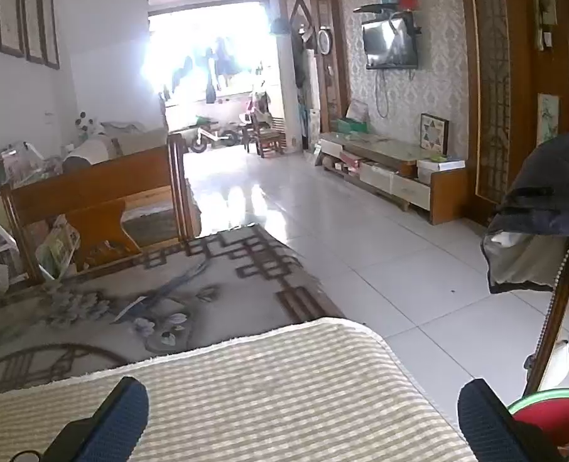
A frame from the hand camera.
The surface at 447,429 and the bare checked mat at 252,456: distance? Report lengths in m. 0.17
Where along the depth axis is the surface at 537,149, counting from the camera? Report lengths in m. 0.53
Measure how far the surface at 455,79 and the surface at 337,13 are from each other. Report lengths in m. 1.80
the camera and the surface at 159,27 more than 7 m apart? True or false? False
Estimate the camera's range to the surface at 455,79. Report lengths in m. 2.42
Looking at this photo, what's the depth of the surface at 211,289? Report lengths in m. 0.57
